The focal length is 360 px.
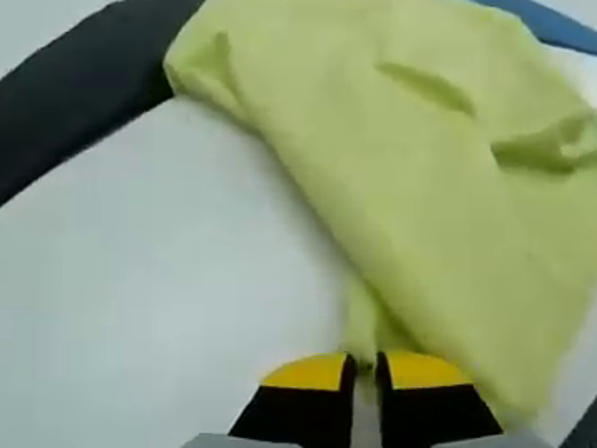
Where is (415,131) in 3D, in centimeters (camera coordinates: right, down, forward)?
(6.0, -4.8, 17.1)

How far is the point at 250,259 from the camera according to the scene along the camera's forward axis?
0.150 metres

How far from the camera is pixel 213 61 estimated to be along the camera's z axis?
191 mm

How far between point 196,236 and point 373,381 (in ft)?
0.311

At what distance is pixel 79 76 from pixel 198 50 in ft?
0.292

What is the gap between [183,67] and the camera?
0.615 ft

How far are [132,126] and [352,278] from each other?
0.141 m

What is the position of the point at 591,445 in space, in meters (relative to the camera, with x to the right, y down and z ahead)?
(0.136, 0.120, 0.106)

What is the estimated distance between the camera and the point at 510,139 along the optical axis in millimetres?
175

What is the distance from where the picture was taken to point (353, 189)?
0.150 m

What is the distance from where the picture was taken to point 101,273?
141 mm

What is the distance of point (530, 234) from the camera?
15.5 cm

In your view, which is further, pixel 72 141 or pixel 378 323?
pixel 72 141

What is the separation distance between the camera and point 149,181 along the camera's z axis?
6.43 inches

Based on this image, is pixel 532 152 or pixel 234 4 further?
pixel 234 4

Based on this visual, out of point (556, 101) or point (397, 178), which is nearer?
point (397, 178)

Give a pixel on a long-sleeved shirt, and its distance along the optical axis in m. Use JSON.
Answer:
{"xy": [393, 126], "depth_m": 0.171}

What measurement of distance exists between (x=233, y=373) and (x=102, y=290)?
0.067m

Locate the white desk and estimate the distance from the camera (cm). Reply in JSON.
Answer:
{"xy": [126, 293], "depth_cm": 13.8}
